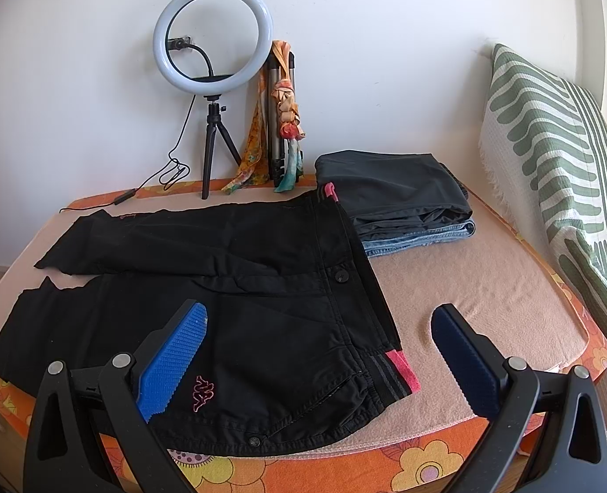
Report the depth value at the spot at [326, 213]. 41.6 cm
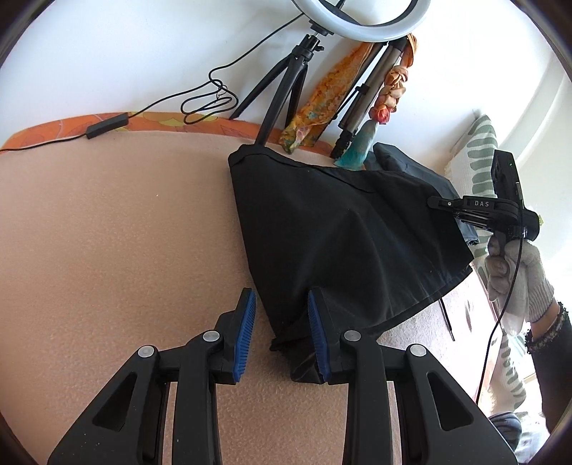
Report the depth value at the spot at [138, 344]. 11.0 cm
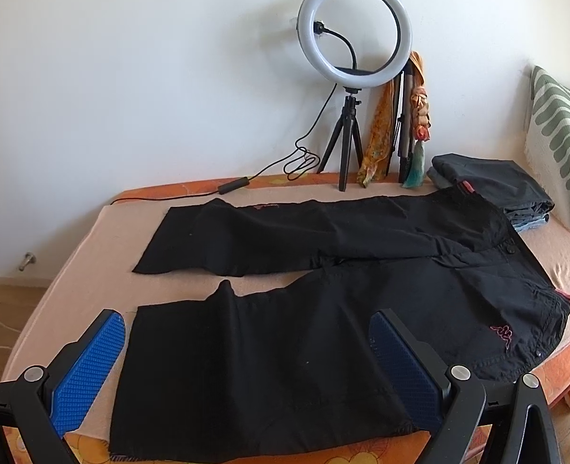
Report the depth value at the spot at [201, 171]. 66.4 cm
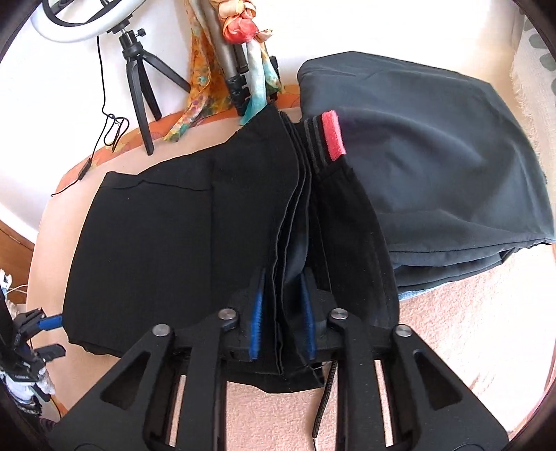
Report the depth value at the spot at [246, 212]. 15.2 cm
